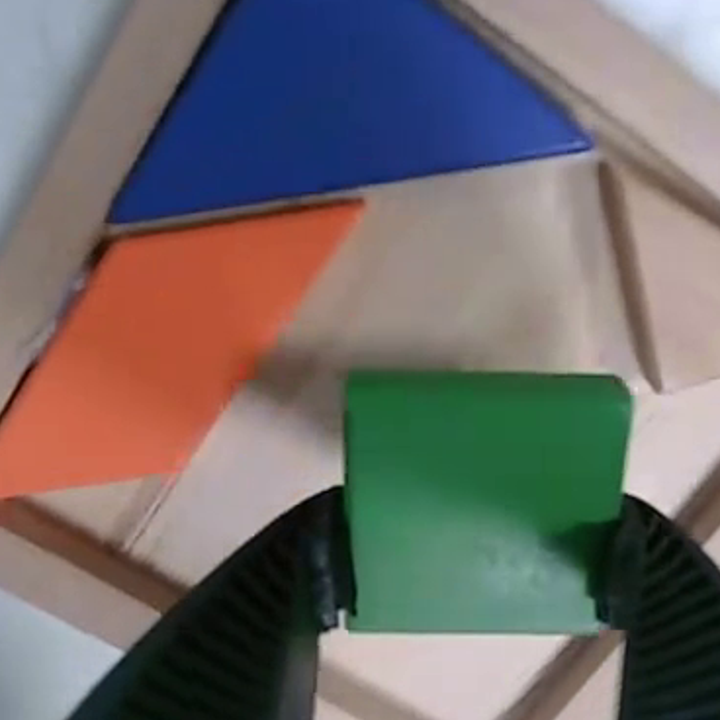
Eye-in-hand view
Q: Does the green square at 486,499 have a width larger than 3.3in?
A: No
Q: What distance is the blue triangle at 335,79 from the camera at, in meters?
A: Close to 0.118m.
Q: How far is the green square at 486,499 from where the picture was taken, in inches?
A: The depth is 4.7in.
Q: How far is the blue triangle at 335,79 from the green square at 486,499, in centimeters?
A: Around 5.9cm, point to point.
